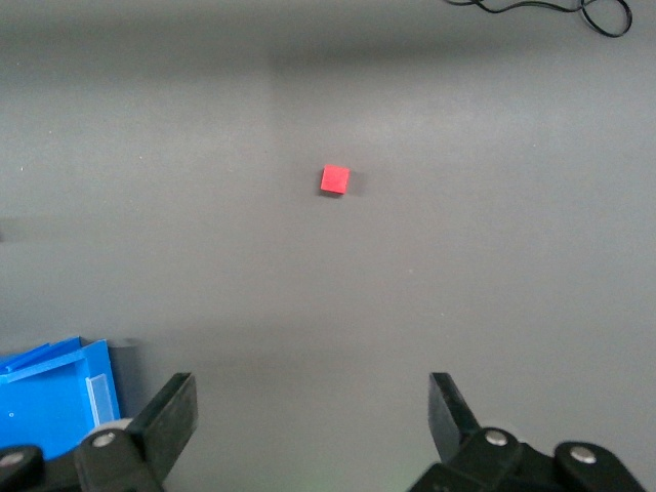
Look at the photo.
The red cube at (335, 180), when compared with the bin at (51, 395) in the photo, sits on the right.
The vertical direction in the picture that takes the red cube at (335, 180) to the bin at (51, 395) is down.
